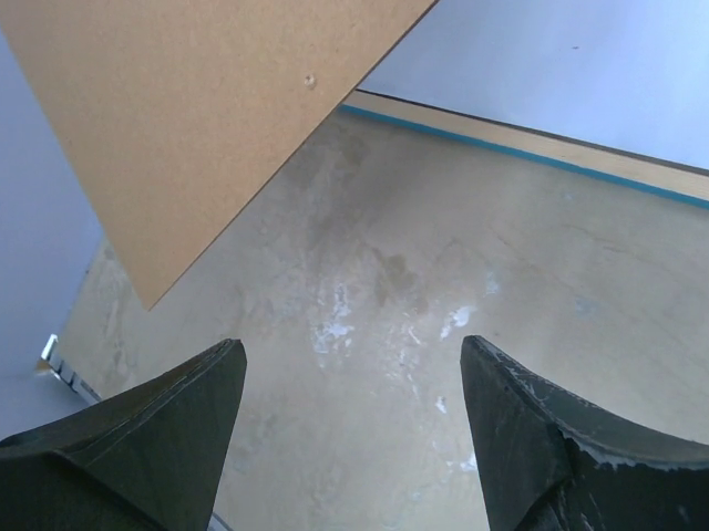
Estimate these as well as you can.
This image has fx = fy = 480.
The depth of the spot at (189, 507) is 107mm.
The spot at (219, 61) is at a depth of 193mm.
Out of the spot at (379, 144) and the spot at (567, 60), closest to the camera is the spot at (567, 60).
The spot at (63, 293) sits 624mm from the camera.
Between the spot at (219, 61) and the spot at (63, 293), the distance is 549mm.
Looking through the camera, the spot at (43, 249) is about 581mm away.
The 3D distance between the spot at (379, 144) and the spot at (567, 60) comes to 168mm.
